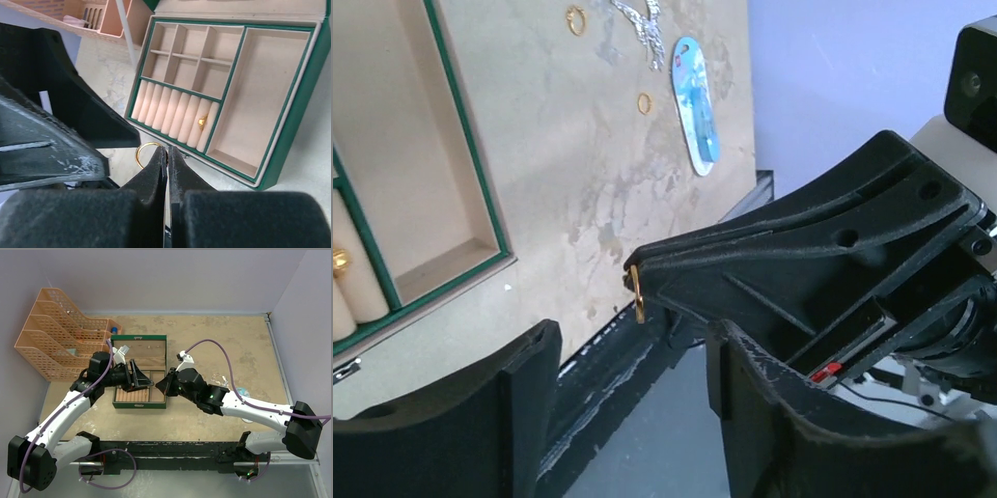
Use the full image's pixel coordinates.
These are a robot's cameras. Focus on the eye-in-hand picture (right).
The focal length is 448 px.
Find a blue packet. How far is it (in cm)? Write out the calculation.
Location: (695, 88)
Opposite edges: (682, 38), (707, 175)
Apparent size = sqrt((707 - 682)**2 + (175 - 38)**2) = 139 px
Real size ~ 16.9 cm
Distance = focal length * real size / apparent size = 448 * 16.9 / 139 = 54.5 cm
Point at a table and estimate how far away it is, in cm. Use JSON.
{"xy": [558, 156], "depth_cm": 36.6}
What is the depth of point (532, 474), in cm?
11.4
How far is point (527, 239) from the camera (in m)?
0.350
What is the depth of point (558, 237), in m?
0.378
